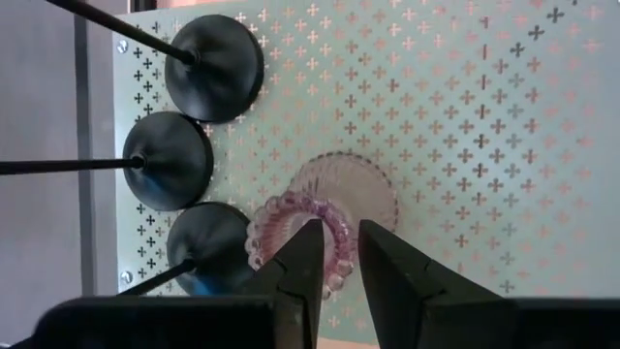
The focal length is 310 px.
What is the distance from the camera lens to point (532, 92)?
0.153 m

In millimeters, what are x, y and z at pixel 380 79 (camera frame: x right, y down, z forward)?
(36, -53, 169)

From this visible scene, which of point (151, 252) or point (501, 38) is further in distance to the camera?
point (151, 252)

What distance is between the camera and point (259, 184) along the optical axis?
0.190m

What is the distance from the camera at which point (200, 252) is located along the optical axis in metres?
0.193

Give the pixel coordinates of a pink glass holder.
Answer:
[325,222]

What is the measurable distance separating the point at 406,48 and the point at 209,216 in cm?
14.8

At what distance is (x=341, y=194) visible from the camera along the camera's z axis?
0.168 metres

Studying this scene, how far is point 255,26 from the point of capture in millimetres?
184

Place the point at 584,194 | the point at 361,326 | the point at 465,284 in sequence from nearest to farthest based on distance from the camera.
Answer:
the point at 465,284
the point at 584,194
the point at 361,326

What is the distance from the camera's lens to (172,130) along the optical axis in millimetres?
191

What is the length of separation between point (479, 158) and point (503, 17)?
0.229 ft

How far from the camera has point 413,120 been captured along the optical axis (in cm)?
16.7

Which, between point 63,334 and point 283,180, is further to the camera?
point 283,180

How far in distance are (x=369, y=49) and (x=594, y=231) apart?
14.4 cm

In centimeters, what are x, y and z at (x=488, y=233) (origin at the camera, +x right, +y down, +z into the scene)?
(9.1, 2.9, 16.2)

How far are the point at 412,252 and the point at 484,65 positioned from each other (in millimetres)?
125

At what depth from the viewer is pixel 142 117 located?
197mm
